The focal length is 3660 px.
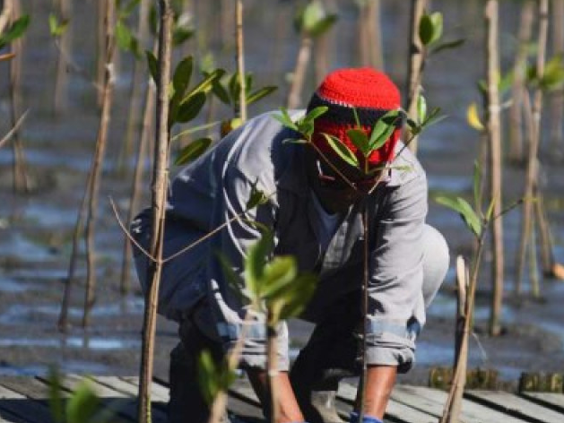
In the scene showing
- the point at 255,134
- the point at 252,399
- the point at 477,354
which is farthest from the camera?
the point at 477,354

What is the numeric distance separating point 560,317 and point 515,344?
3.45 ft

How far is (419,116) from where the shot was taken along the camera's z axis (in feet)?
32.7

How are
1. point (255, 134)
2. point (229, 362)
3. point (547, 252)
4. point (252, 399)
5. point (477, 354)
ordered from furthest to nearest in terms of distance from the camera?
point (547, 252)
point (477, 354)
point (252, 399)
point (255, 134)
point (229, 362)

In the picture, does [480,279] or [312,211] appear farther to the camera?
[480,279]

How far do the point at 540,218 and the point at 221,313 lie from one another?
7180 mm

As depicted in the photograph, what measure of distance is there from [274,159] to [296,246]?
43cm

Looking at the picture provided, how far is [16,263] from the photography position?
670 inches

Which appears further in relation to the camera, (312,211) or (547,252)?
(547,252)

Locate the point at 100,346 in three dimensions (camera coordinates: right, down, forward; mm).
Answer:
(-705, 525, 14259)

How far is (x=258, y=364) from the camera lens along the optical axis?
9.36 meters

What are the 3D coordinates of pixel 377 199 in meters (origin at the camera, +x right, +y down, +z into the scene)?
(0.26, -0.03, 9.81)

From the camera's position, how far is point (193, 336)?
395 inches

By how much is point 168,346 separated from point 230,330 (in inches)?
198

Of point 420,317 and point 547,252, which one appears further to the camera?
point 547,252

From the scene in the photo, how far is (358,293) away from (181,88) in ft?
5.42

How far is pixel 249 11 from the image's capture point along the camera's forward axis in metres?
32.8

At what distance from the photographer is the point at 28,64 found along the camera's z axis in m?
27.4

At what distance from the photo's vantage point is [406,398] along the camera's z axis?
11732 millimetres

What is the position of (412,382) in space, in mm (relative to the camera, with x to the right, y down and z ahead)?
(490, 644, 13793)

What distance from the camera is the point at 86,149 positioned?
22.2 meters

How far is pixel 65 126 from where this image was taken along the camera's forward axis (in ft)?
76.9

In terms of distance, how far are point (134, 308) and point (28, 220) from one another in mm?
3213
